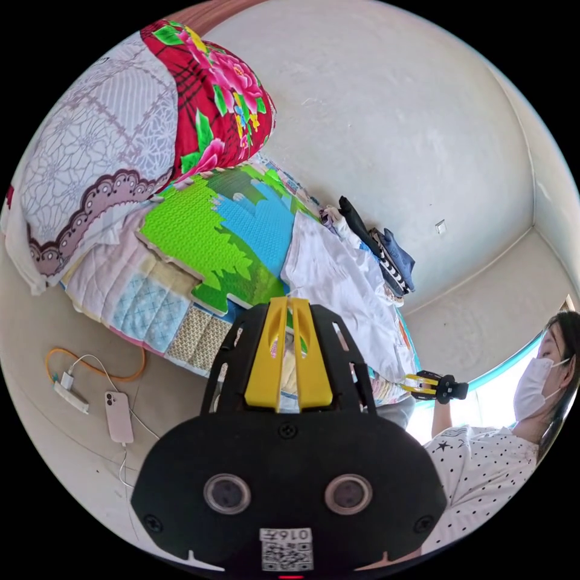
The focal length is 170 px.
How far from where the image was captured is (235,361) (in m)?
0.074

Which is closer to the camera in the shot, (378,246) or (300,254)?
(300,254)

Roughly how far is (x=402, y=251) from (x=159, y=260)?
1424 mm

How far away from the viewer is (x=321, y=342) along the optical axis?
0.279ft

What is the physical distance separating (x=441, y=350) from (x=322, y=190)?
6.919ft

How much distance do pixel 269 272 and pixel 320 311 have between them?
0.673ft

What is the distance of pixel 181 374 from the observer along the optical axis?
590 millimetres

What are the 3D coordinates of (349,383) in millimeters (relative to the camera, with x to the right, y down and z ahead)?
(24, 38, 64)

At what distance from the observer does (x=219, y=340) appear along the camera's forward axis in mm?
212

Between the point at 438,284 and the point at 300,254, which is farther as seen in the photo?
the point at 438,284

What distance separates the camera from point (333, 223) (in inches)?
31.99

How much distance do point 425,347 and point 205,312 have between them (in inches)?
91.35

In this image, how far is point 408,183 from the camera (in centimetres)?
88.2

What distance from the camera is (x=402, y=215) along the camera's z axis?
1076mm

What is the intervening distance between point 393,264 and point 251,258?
1047 millimetres

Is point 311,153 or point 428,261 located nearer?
point 311,153

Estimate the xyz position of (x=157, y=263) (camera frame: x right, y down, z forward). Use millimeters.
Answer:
(-165, -39, 166)

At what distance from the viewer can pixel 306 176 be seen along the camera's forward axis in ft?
3.095

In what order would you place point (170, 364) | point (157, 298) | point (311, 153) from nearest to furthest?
point (157, 298), point (170, 364), point (311, 153)

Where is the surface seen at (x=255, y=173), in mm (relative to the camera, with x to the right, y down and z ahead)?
(-142, -454, 528)

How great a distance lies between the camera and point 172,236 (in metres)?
0.177

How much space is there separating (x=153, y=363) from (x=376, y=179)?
1.604 meters

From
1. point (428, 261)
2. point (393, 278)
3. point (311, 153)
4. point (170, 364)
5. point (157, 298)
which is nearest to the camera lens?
point (157, 298)
